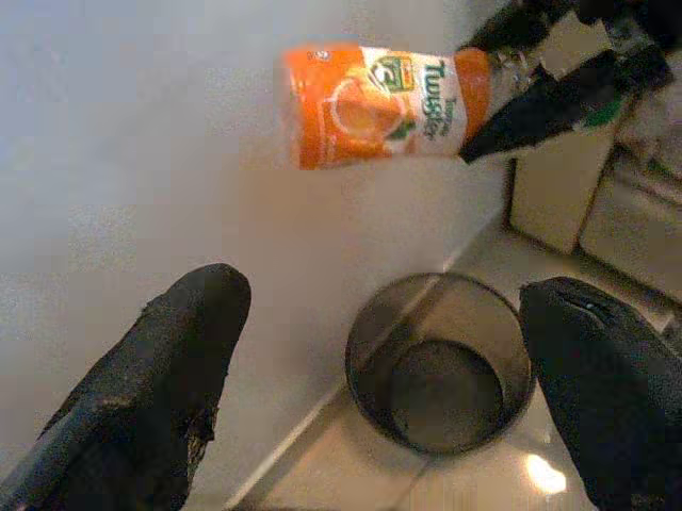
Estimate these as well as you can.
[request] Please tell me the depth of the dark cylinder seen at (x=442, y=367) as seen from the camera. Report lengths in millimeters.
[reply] About 812 mm
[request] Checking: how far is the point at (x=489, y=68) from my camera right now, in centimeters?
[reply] About 22.2 cm
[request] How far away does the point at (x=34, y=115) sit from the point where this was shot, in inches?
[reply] About 8.6 in
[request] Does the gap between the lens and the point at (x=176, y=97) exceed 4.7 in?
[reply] Yes
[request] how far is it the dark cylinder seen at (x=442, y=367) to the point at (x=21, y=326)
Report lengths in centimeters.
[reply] About 68.5 cm
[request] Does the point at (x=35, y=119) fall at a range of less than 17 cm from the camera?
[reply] No
